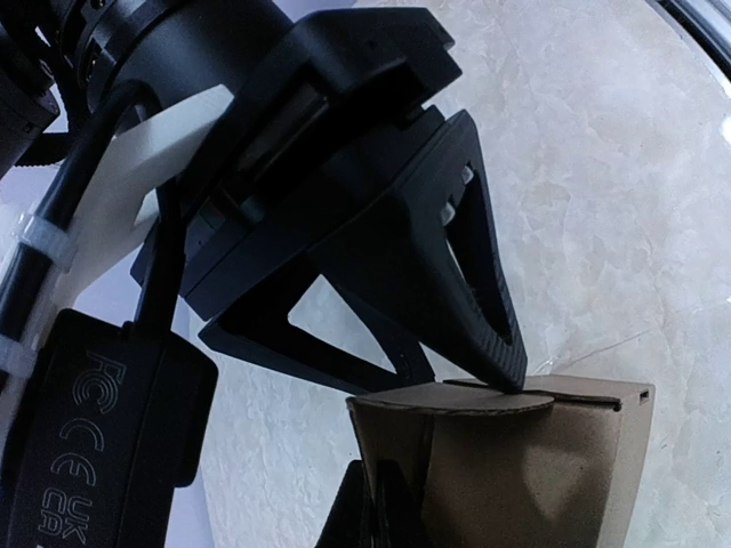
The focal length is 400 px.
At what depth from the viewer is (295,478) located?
0.355m

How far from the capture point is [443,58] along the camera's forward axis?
0.078 m

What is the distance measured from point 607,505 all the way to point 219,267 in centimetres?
12.1

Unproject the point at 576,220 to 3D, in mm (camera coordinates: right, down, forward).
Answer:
(114, -29, 199)

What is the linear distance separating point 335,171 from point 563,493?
0.104 metres

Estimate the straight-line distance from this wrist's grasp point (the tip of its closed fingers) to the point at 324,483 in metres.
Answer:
0.265

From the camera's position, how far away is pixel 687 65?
0.150 m

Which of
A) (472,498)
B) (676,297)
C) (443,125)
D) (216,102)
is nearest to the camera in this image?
(216,102)

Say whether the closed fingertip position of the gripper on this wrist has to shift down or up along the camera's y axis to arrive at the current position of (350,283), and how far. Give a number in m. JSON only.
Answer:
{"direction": "up", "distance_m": 0.049}

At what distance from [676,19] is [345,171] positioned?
0.804 feet

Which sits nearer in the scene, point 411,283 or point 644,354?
point 411,283

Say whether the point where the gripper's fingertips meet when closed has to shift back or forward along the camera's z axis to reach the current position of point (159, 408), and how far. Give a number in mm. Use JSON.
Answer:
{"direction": "back", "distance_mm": 47}

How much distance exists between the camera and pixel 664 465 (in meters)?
0.142

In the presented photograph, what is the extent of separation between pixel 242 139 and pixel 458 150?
4.8cm

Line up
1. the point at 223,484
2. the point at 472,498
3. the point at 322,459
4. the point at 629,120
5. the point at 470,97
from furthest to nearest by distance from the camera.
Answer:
1. the point at 223,484
2. the point at 322,459
3. the point at 470,97
4. the point at 629,120
5. the point at 472,498

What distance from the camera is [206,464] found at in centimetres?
52.4

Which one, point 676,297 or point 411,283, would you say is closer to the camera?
point 411,283

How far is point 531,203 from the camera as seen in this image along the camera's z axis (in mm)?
221

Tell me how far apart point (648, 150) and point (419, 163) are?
0.176 meters

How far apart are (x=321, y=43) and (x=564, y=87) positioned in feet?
0.723

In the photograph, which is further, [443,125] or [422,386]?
[422,386]

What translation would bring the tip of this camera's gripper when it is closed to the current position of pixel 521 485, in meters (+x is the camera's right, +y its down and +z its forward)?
(0.044, 0.011, 0.007)

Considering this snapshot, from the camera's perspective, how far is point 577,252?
0.197m

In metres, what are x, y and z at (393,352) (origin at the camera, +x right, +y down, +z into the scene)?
(0.009, 0.027, 0.137)

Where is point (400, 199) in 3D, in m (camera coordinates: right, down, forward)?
(0.005, -0.012, 0.064)

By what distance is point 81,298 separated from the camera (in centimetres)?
53.1

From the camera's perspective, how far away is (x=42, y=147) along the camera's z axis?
3.89 inches
